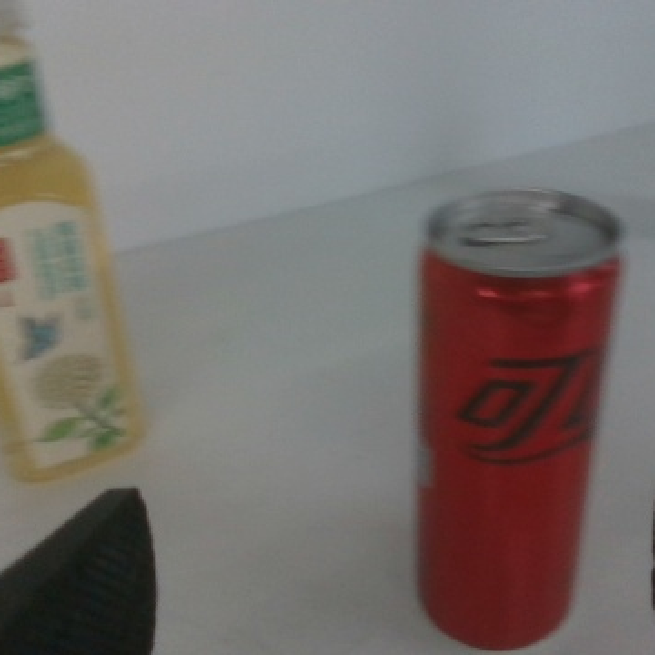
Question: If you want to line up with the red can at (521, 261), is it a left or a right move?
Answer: Horizontally, the red can at (521, 261) is offset from the gripper to the right.

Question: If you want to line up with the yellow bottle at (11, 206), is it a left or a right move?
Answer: Horizontally, the yellow bottle at (11, 206) is offset from the gripper to the left.

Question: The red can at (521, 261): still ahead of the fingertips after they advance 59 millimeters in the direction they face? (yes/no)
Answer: Yes.

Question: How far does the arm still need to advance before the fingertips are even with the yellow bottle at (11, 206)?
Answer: The approach-axis offset between the TCP and the yellow bottle at (11, 206) is 20.1 centimeters.

